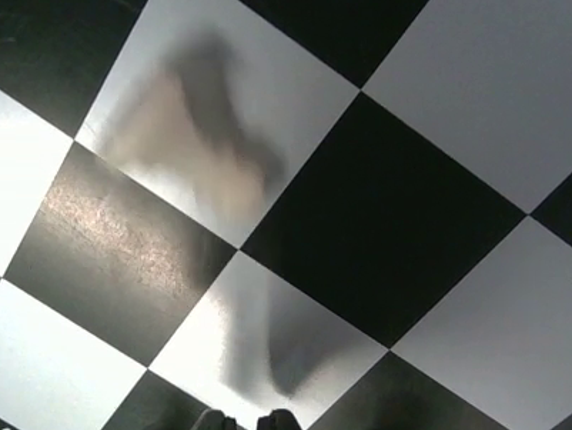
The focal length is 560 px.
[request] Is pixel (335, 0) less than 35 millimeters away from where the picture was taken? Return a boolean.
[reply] False
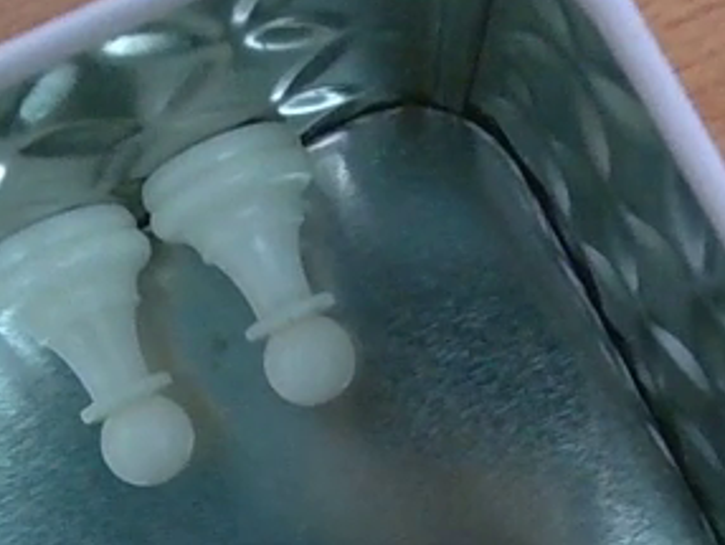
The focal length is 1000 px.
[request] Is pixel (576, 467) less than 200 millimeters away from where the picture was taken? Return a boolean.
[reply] True
